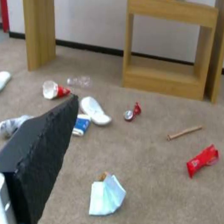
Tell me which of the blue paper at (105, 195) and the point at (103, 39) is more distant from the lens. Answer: point at (103, 39)
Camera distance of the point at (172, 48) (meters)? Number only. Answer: 1.93
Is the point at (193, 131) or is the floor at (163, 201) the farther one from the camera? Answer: point at (193, 131)
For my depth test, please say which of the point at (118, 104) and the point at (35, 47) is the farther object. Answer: point at (35, 47)
